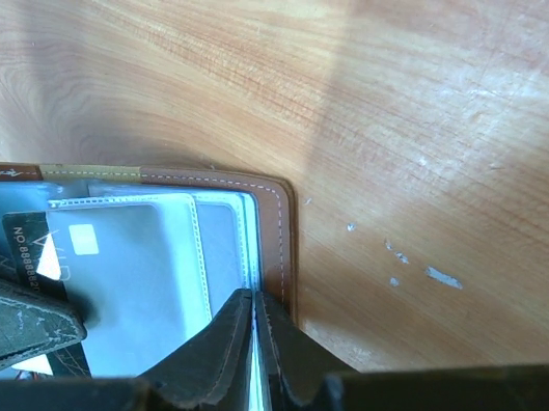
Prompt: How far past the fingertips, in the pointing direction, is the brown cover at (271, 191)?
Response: Along the tool axis, the brown cover sits beyond the tool tip by 0.6 inches.

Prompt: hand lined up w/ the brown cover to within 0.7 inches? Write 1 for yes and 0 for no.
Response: 0

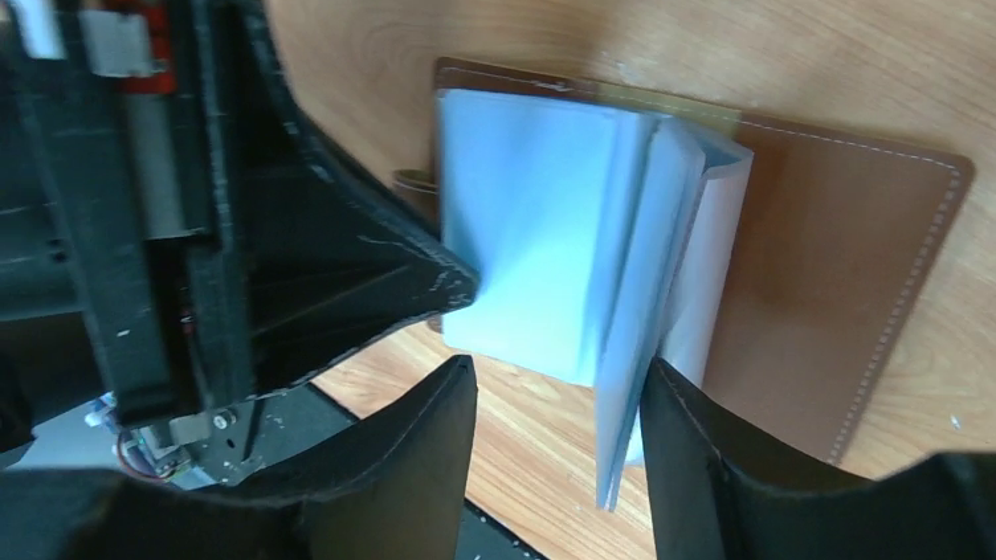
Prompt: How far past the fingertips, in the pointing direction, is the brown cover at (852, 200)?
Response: Along the tool axis, the brown cover at (852, 200) sits beyond the tool tip by 1.6 inches.

